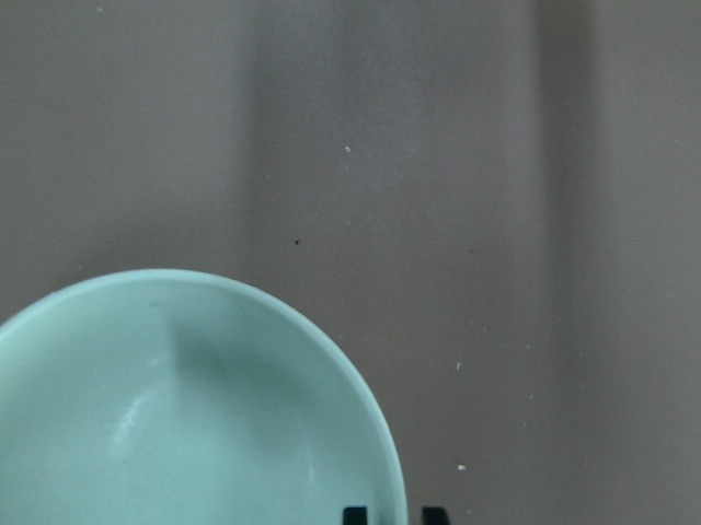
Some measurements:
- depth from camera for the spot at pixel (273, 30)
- Estimated at 21.7 cm.
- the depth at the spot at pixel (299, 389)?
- 17.3 cm.
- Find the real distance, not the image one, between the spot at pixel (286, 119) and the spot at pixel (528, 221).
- 10.7 cm
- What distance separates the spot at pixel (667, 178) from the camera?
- Around 20.7 cm.
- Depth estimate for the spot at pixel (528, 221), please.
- I'd estimate 20.4 cm.
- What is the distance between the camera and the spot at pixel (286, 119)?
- About 21.0 cm from the camera.
